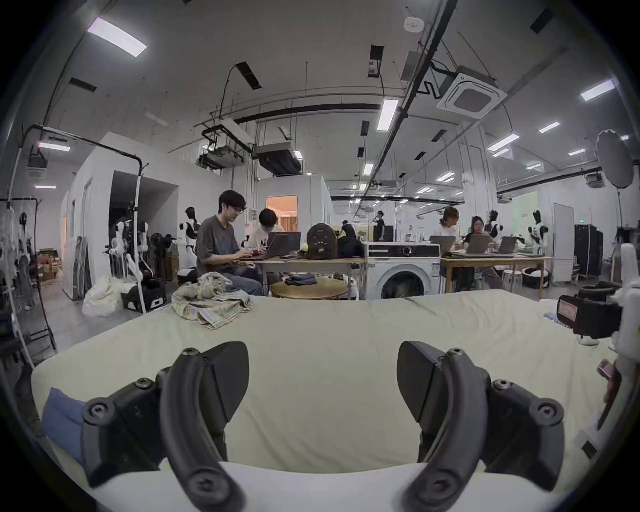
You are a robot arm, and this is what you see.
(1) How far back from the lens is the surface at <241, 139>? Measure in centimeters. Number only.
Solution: 390.9
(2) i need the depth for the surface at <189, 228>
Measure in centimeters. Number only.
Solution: 297.0
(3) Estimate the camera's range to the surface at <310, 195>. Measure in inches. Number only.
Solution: 242.5
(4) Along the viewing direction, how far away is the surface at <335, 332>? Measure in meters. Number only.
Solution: 0.607
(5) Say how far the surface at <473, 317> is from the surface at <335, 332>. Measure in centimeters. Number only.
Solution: 56.4
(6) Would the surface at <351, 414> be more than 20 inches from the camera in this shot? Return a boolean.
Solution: false
